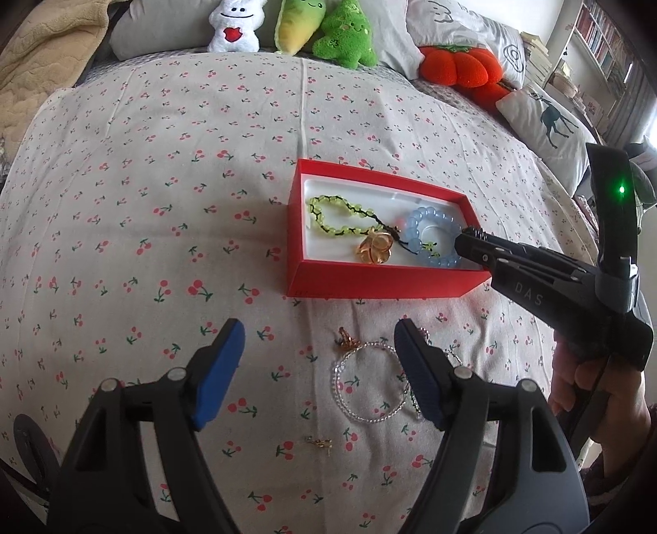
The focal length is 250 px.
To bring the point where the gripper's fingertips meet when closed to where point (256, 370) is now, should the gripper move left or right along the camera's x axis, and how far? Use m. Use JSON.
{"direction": "left", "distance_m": 0.040}

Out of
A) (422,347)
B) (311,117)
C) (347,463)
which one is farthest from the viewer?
(311,117)

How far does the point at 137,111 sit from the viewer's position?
0.25 meters

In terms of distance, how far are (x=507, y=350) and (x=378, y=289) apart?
0.17m

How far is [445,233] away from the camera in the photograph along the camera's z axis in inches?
8.64

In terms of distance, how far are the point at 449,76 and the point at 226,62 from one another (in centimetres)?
66.7

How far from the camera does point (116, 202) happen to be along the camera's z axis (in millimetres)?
186

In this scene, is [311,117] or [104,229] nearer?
[104,229]

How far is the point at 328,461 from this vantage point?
12.9 cm

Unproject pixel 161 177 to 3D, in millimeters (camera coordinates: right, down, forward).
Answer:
(-158, -83, 211)

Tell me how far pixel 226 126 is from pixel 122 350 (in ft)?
0.88

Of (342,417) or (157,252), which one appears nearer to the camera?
(342,417)

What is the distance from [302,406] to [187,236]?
0.15 m

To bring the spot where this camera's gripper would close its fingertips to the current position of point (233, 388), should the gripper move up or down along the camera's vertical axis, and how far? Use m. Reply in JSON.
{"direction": "down", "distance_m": 0.049}

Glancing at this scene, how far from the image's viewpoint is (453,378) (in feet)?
0.22

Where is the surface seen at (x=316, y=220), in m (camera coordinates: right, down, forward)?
(-0.001, -0.028, 0.182)

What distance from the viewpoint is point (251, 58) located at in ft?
1.03

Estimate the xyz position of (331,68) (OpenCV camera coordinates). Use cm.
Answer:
(2.5, -33.7, 35.5)

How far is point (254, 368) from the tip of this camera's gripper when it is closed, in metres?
0.06

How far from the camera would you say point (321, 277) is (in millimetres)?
162

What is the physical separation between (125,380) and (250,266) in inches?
5.16

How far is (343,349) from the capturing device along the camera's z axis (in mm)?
178

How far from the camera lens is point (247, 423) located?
0.440 ft

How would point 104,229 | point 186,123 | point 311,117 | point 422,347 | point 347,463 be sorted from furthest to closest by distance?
point 311,117 > point 186,123 > point 104,229 > point 347,463 > point 422,347

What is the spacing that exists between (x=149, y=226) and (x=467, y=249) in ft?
0.88

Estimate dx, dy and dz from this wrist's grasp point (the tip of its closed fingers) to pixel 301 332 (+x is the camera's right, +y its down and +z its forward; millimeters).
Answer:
(-12, 18, 45)

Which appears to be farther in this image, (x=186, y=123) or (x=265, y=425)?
(x=186, y=123)
